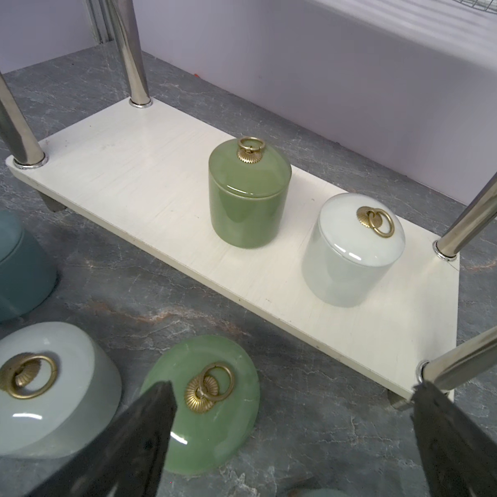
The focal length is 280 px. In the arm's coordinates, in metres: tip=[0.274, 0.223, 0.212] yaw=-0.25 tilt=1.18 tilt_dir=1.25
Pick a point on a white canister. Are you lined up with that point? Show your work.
White canister: at (37, 394)
Going straight down, the gripper lands at: (251, 460)
Offset right in the image ≈ -0.140 m
Offset up in the image ≈ 0.020 m
Image right, in the arm's axes = (cos(yaw), sin(yaw)) = (cos(-0.25), sin(-0.25)) = (0.969, -0.247)
Image up, in the arm's axes = (-sin(yaw), cos(yaw)) = (0.247, 0.969)
Move = offset right · image right + offset up · image up = -0.140 · (0.969, -0.247) + 0.020 · (0.247, 0.969) = (-0.131, 0.054) m
Target = tip + move = (0.274, 0.223) + (-0.131, 0.054) = (0.143, 0.277) m
Length of the move = √((-0.131)² + 0.054²) = 0.142 m
Lined up (within 0.02 m)? 0.142 ≥ 0.02, so no
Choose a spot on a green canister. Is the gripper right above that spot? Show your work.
Green canister: at (247, 166)
Going straight down, the gripper lands at: (251, 460)
Offset right in the image ≈ -0.032 m
Offset up in the image ≈ 0.179 m
Image right, in the arm's axes = (cos(yaw), sin(yaw)) = (cos(-0.25), sin(-0.25)) = (0.969, -0.247)
Image up, in the arm's axes = (-sin(yaw), cos(yaw)) = (0.247, 0.969)
Move = offset right · image right + offset up · image up = -0.032 · (0.969, -0.247) + 0.179 · (0.247, 0.969) = (0.013, 0.181) m
Target = tip + move = (0.274, 0.223) + (0.013, 0.181) = (0.287, 0.404) m
Length of the move = √(0.013² + 0.181²) = 0.181 m
Lined up (within 0.02 m)? 0.181 ≥ 0.02, so no
